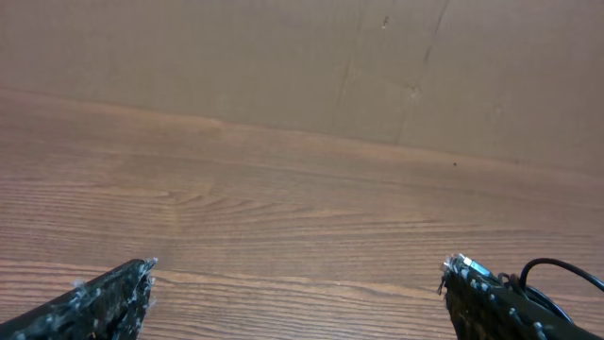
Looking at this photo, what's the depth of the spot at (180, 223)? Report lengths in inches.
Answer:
13.4in
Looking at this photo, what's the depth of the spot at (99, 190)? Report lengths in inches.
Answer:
14.3in
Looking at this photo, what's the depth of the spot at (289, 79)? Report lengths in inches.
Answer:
22.8in
